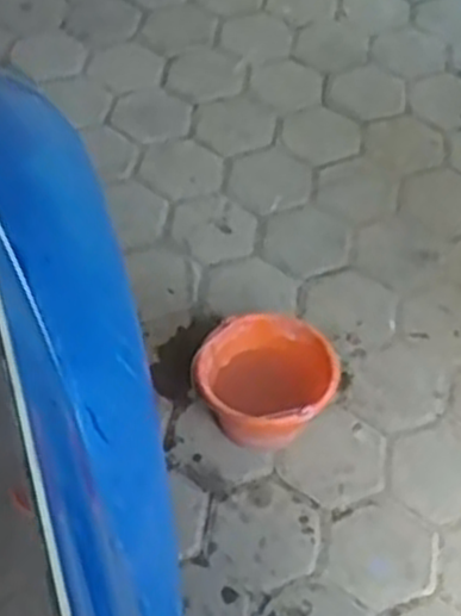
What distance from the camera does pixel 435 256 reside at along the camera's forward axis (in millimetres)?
2008

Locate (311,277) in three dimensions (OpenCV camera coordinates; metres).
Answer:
(0.169, -0.064, 1.966)

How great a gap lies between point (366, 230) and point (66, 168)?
3.358 ft

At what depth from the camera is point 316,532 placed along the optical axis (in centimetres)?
160.0

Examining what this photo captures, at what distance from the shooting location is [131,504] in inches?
38.26

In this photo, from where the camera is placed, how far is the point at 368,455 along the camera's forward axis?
1.692m

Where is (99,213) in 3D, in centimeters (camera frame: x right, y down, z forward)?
(-15.7, -11.2, 114.8)

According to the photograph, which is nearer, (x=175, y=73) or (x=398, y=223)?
(x=398, y=223)

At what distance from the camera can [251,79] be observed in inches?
92.31

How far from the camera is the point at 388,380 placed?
71.36 inches

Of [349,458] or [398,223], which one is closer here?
[349,458]

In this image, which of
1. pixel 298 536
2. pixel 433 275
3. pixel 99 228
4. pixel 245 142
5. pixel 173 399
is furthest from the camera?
pixel 245 142

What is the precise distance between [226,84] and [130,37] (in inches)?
11.20

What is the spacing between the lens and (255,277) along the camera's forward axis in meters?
1.944

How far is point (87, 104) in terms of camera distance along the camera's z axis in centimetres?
224.7

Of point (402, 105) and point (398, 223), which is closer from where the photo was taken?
point (398, 223)

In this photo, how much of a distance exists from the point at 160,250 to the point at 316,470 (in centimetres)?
57.0

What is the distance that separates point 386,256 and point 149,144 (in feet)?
1.963

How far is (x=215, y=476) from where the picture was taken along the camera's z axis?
1.657 meters

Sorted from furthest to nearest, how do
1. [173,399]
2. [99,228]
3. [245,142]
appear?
1. [245,142]
2. [173,399]
3. [99,228]

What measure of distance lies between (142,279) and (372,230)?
1.672 feet

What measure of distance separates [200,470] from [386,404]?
0.383 m

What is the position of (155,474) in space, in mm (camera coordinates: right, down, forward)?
(-82, 184, 1029)
